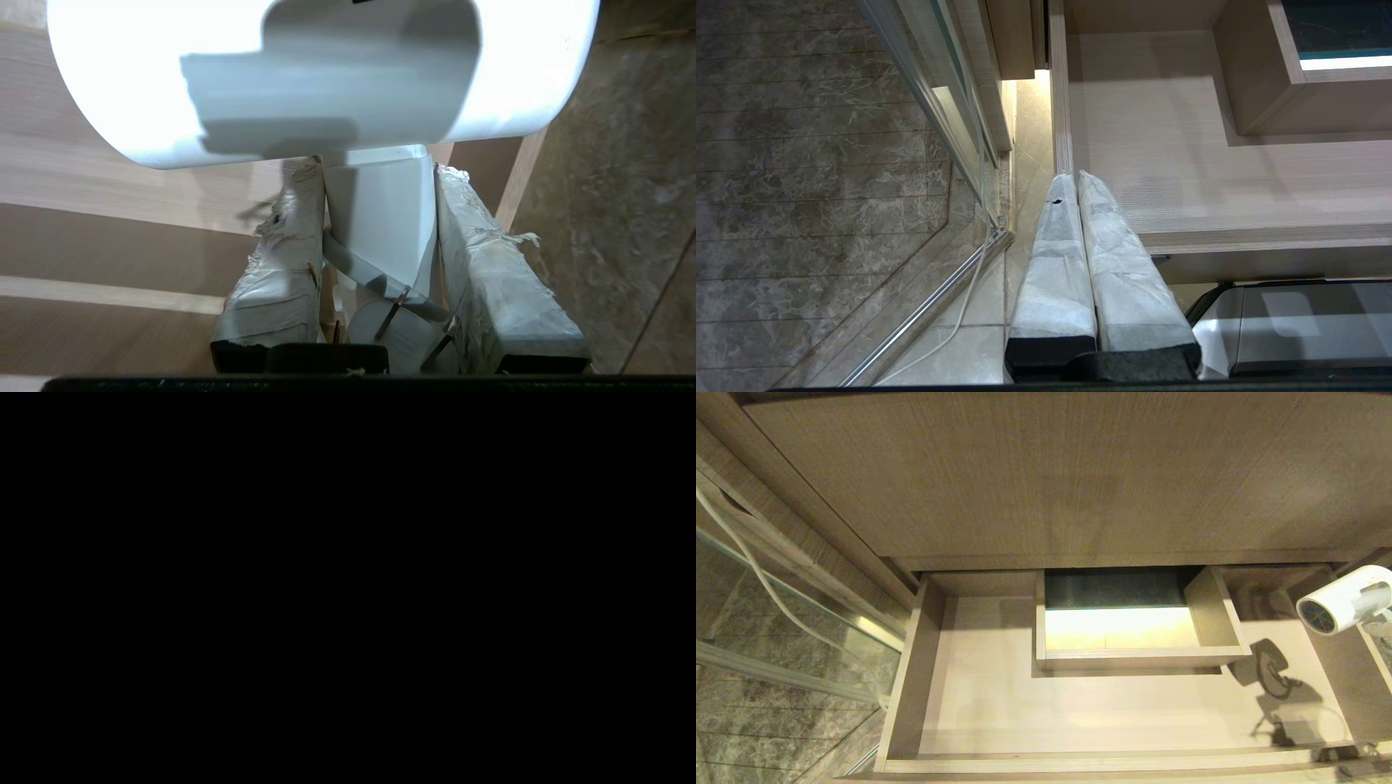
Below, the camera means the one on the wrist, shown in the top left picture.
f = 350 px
Q: How far into the scene is the surface at (570, 115), counting from the camera (m)?
A: 0.345 m.
